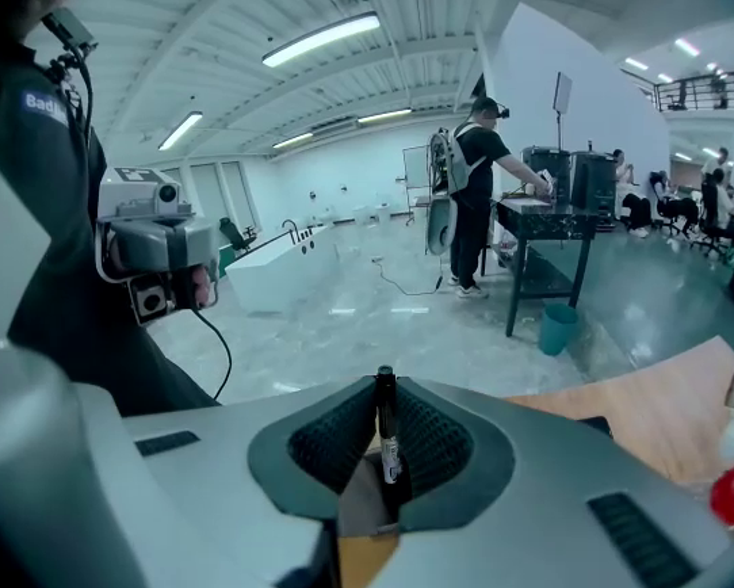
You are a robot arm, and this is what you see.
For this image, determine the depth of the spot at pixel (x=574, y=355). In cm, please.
Approx. 93.6 cm.
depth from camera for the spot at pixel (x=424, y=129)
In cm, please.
Approx. 401.2 cm.
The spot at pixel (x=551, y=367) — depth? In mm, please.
Approx. 955 mm.
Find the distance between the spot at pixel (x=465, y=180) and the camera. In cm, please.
Approx. 123.3 cm.
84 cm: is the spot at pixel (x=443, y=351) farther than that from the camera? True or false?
True.
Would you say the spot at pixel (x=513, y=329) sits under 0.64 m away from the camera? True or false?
False.
